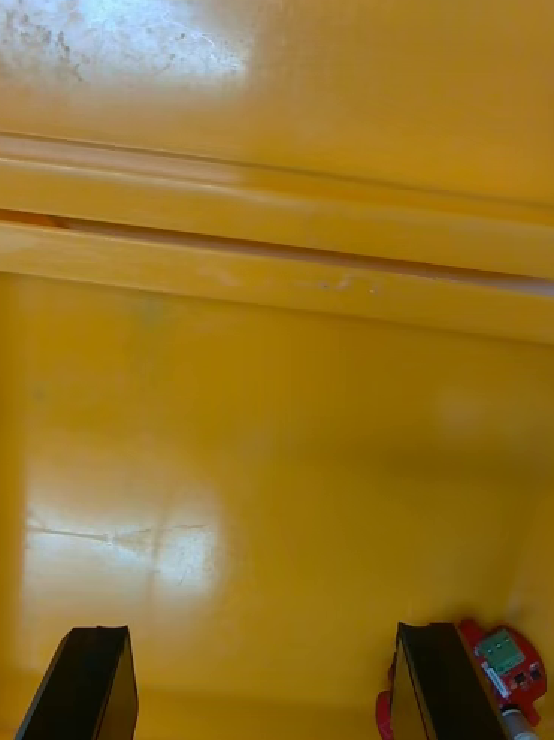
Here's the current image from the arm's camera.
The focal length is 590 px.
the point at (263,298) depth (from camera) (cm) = 17.7
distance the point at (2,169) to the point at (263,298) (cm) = 8.4
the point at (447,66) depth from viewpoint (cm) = 21.2
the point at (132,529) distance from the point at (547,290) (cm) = 20.7
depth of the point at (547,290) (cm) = 17.8
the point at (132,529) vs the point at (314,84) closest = point at (314,84)
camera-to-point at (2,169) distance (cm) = 16.6
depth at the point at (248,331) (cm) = 24.5
